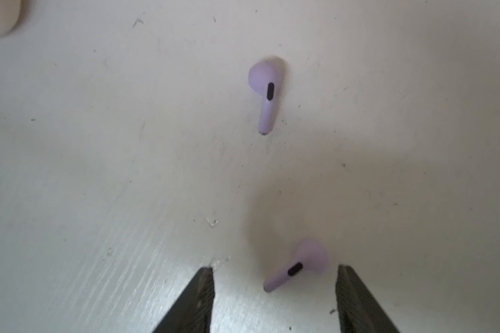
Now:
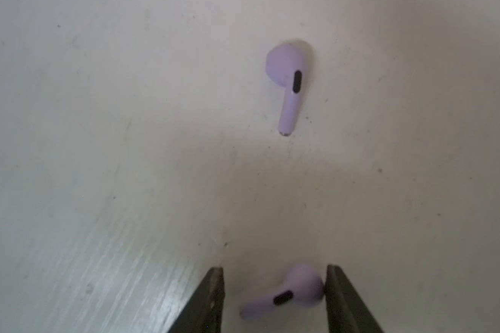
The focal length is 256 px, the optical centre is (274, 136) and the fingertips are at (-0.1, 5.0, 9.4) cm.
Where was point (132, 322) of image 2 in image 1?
[141, 280]
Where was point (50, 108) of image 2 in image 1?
[86, 112]
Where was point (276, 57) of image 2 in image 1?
[255, 72]
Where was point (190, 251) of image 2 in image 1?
[187, 225]
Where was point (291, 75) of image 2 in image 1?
[265, 86]
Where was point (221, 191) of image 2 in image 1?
[212, 178]
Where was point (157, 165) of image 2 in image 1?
[163, 157]
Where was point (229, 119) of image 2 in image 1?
[220, 121]
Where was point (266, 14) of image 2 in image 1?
[250, 37]
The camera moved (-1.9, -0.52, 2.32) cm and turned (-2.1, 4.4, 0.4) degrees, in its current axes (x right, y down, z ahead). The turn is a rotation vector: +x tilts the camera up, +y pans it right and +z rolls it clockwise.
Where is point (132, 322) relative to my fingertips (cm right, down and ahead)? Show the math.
In image 1: (141, 280)
Lens distortion: small
Without the rotation = (141, 280) rotated by (2.1, -4.4, -0.4) degrees = (119, 275)
Shift in y = 275 − 322 = -47 px
Pixels from centre = 275 − 136 = 139 px
Depth = (focal length × move down − pixels from centre × move ahead) ÷ shift = (256 × (-0.52) − 139 × 2.32) ÷ (-47) = (-133.12 − 322.48) ÷ (-47) = -455.6 ÷ (-47) = 9.7 cm
Right of the camera ≈ -5.4 cm
Down from the camera ≈ 6.6 cm
From the fingertips = (right, down, depth) − fingertips = (-5.4, 6.6, 9.7) − (-0.1, 5.0, 9.4) = (-5.3, 1.6, 0.3) cm
If I closed now, would that point be between the fingertips? no
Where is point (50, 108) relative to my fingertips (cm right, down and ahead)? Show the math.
In image 1: (86, 112)
Lens distortion: small
Without the rotation = (86, 112) rotated by (2.1, -4.4, -0.4) degrees = (53, 102)
Shift in y = 102 − 108 = -6 px, too small to triangulate
Depth ≈ 9.7 cm
Right of the camera = (x − centre x) × depth ÷ focal length = (50 − 274) × 9.7 ÷ 256 = -8.5 cm
Down from the camera = (y − centre y) × depth ÷ focal length = (108 − 136) × 9.7 ÷ 256 = -1.1 cm
From the fingertips = (right, down, depth) − fingertips = (-8.5, -1.1, 9.7) − (-0.1, 5.0, 9.4) = (-8.4, -6.1, 0.3) cm
If I closed now, would that point be between the fingertips? no
